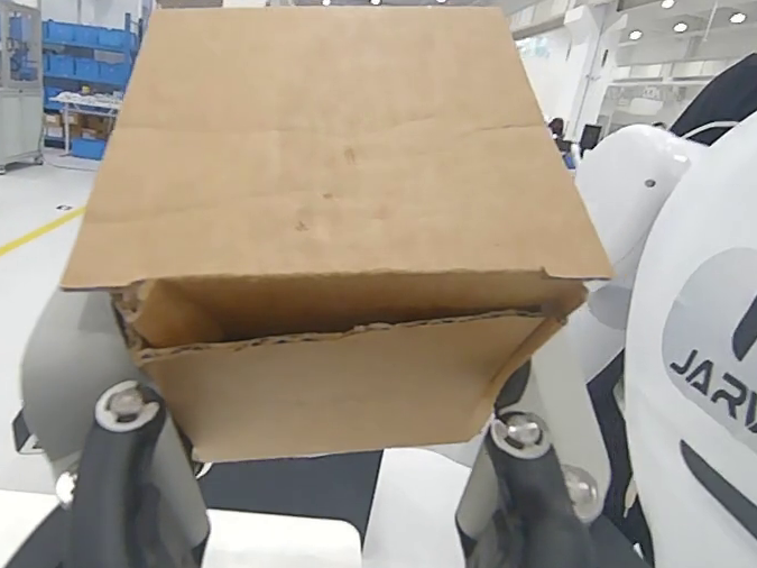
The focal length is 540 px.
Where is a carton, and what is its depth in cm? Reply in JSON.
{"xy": [325, 173], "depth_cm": 9.7}
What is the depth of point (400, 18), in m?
0.123
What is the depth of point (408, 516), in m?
1.782
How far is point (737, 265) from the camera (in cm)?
19.9
